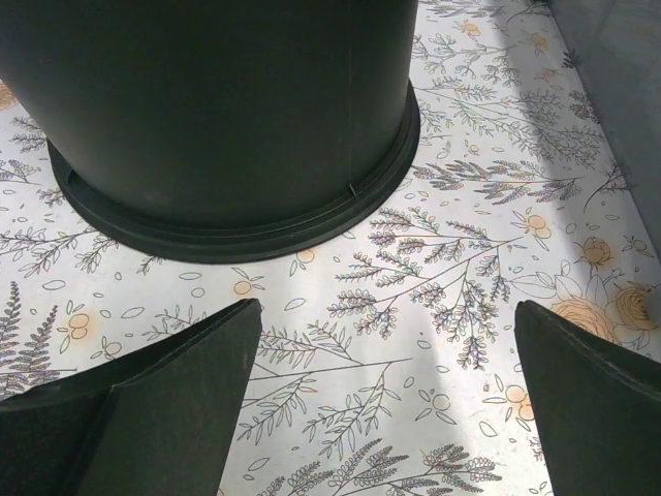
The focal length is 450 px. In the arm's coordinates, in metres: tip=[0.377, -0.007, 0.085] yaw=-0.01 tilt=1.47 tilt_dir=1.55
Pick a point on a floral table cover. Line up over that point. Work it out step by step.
Floral table cover: at (388, 412)
Spot straight below the gripper: (377, 380)
Error right in the image ≈ 0.006 m
Error up in the image ≈ -0.015 m
Image right, in the arm's axes = (cos(yaw), sin(yaw)) = (cos(-0.01), sin(-0.01)) = (1.000, -0.010)
Image up, in the arm's axes = (-sin(yaw), cos(yaw)) = (0.010, 1.000)
Move = error right · image right + error up · image up = 0.006 · (1.000, -0.010) + (-0.015) · (0.010, 1.000) = (0.006, -0.015) m
New position = tip + move = (0.377, -0.007) + (0.006, -0.015) = (0.383, -0.022) m
Distance to move = √(0.006² + (-0.015)²) = 0.016 m
Lined up before moving (within 0.02 m)? 0.016 < 0.02, so yes
